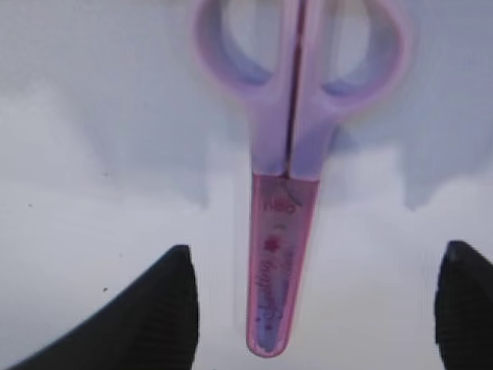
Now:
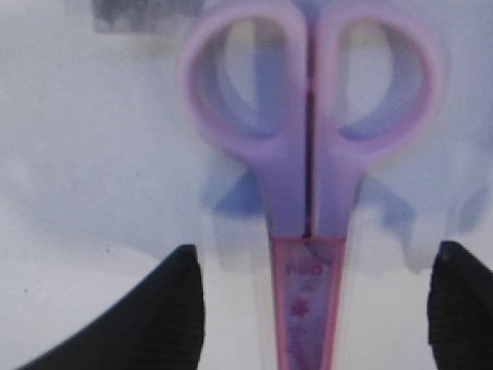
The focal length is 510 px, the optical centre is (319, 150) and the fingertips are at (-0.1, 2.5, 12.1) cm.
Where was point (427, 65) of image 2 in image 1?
[398, 34]
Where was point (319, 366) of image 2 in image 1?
[284, 302]
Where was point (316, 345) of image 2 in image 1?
[283, 281]
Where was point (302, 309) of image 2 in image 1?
[274, 244]
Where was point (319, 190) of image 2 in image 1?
[298, 135]
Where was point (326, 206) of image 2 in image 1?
[302, 151]
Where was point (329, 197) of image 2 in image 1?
[306, 143]
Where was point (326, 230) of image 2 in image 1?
[301, 173]
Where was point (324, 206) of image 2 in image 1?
[301, 151]
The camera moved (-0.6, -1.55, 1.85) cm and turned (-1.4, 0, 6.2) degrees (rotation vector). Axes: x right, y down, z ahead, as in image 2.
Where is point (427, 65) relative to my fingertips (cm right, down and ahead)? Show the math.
Match in image 1: (398, 34)
Lens distortion: small
Corrected for the turn = (398, 34) rotated by (1.4, 0, -6.2) degrees = (385, 13)
Disparity in y = 13 - 65 = -52 px
Pixels from centre = 13 - 150 = -137 px
Depth = (focal length × move down - pixels from centre × move ahead) / disparity = (510 × (-1.55) - (-137) × 1.85) / (-52) = (-790.5 - (-253.45)) / (-52) = -537.05 / (-52) = 10.3 cm
Right of the camera = (x - centre x) × depth / focal length = (427 - 319) × 10.3 / 510 = 2.2 cm
Down from the camera = (y - centre y) × depth / focal length = (65 - 150) × 10.3 / 510 = -1.7 cm
Offset = (right, down, depth) - fingertips = (2.2, -1.7, 10.3) - (-0.1, 2.5, 12.1) = (2.3, -4.2, -1.8) cm
Between the fingers? no
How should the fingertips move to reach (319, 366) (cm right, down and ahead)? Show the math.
Match in image 1: (284, 302)
Lens distortion: small
Corrected for the turn = (284, 302) rotated by (1.4, 0, -6.2) degrees = (300, 291)
Disparity in y = 291 - 366 = -75 px
Pixels from centre = 291 - 150 = 141 px
Depth = (focal length × move down - pixels from centre × move ahead) / disparity = (510 × (-1.55) - 141 × 1.85) / (-75) = (-790.5 - 260.85) / (-75) = -1051.35 / (-75) = 14.0 cm
Right of the camera = (x - centre x) × depth / focal length = (319 - 319) × 14.0 / 510 = 0.0 cm
Down from the camera = (y - centre y) × depth / focal length = (366 - 150) × 14.0 / 510 = 5.9 cm
Offset = (right, down, depth) - fingertips = (0.0, 5.9, 14.0) - (-0.1, 2.5, 12.1) = (0.1, 3.4, 1.9) cm
Between the fingers? no
